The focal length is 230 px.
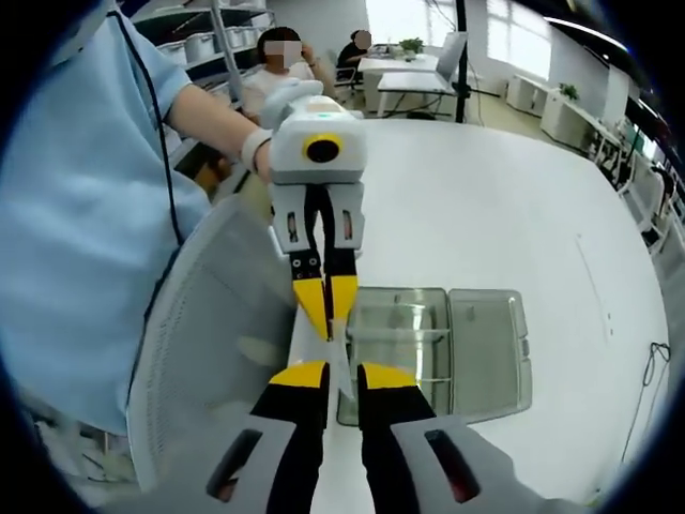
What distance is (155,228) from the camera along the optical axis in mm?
174

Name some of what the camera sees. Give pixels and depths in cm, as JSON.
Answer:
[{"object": "box", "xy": [483, 344], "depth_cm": 22.1}]

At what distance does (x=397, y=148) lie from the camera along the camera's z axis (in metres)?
0.512

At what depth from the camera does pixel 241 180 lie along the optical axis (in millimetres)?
1809

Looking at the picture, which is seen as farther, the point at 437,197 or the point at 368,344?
the point at 437,197

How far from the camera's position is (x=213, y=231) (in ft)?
0.778

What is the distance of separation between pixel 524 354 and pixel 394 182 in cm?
38.6

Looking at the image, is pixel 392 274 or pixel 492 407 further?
pixel 392 274

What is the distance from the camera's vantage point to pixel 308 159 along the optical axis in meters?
0.148

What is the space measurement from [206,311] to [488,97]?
201.64 inches

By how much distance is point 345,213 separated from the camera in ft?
0.599

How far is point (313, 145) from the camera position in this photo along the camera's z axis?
5.25 inches

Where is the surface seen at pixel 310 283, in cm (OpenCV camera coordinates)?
(-2.3, 1.5, 15.9)

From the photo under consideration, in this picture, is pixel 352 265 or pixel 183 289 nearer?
pixel 352 265

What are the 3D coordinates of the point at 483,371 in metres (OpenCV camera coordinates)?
(0.163, 0.127, 0.205)

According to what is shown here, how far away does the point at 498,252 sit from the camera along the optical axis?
31.2 cm

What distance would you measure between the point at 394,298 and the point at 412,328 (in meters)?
0.047

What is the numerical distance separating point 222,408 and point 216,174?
1966mm
